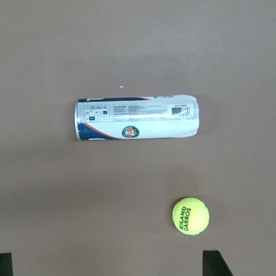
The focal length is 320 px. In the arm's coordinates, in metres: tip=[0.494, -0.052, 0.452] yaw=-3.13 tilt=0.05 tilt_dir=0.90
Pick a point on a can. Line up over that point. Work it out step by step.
Can: pixel (136, 118)
Spot straight below the gripper: (128, 138)
Offset right in the picture ≈ 0.013 m
Offset up in the picture ≈ 0.034 m
Picture right, in the arm's axes = (cos(yaw), sin(yaw)) = (cos(-3.13), sin(-3.13)) = (-1.000, -0.012)
Picture up, in the arm's axes = (-sin(yaw), cos(yaw)) = (0.012, -1.000)
Move = offset right × picture right + offset up × picture up = 0.013 × (-1.000, -0.012) + 0.034 × (0.012, -1.000) = (-0.013, -0.034) m
Goal = tip + move = (0.494, -0.052) + (-0.013, -0.034) = (0.481, -0.086) m
Distance to move = √((-0.013)² + (-0.034)²) = 0.036 m
Lined up before the move (within 0.02 m)? 0.036 ≥ 0.02, so no
